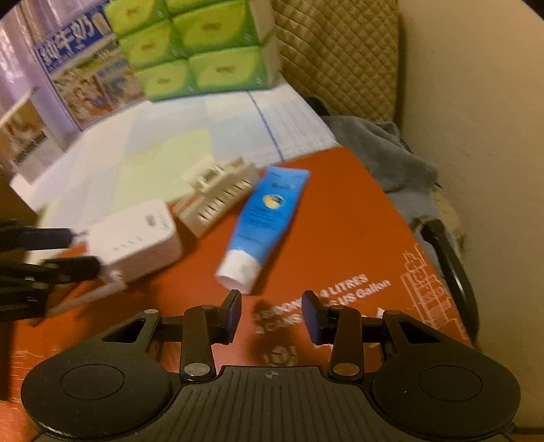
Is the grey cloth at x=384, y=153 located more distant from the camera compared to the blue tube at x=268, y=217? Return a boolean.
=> true
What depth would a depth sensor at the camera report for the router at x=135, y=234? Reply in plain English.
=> Along the camera's viewing axis, the router at x=135, y=234 is 0.202 metres out.
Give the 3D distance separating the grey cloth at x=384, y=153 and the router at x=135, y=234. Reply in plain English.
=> The actual distance between the grey cloth at x=384, y=153 and the router at x=135, y=234 is close to 0.515 metres.
